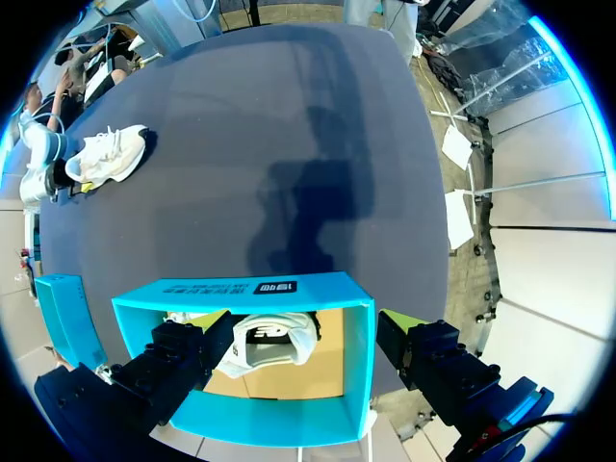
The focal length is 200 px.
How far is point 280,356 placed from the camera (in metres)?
0.250

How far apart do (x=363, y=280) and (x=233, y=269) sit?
0.749 ft

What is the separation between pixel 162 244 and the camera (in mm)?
329

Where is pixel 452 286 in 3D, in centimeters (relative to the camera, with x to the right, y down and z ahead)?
(105.3, 36.6, 115.6)

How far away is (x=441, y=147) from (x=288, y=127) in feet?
4.384

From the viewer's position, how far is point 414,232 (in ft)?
1.135

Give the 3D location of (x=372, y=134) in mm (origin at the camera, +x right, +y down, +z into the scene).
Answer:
(126, -192, 338)

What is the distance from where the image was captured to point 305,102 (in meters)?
0.331

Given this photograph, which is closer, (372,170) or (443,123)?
(372,170)

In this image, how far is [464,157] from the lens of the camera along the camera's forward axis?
3.662ft

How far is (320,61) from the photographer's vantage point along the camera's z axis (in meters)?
0.328

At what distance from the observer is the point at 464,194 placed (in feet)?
3.710

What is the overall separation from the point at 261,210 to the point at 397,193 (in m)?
0.246

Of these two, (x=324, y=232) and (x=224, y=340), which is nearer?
(x=224, y=340)

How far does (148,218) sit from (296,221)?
0.309m

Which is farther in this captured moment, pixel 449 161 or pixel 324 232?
pixel 449 161

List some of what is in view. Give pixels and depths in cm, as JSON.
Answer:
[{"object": "teal cardboard shoebox", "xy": [358, 366], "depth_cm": 24.4}]

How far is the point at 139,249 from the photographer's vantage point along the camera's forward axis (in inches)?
12.86
